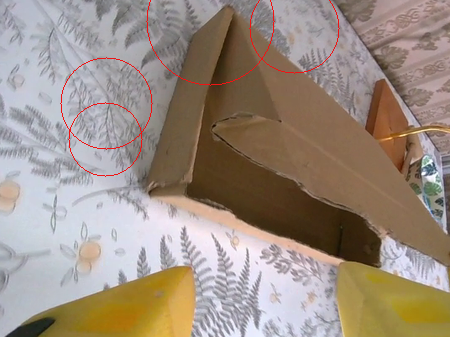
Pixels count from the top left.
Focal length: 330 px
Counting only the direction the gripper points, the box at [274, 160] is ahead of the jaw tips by 76 millimeters.
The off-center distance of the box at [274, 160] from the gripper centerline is 5 millimeters to the right.
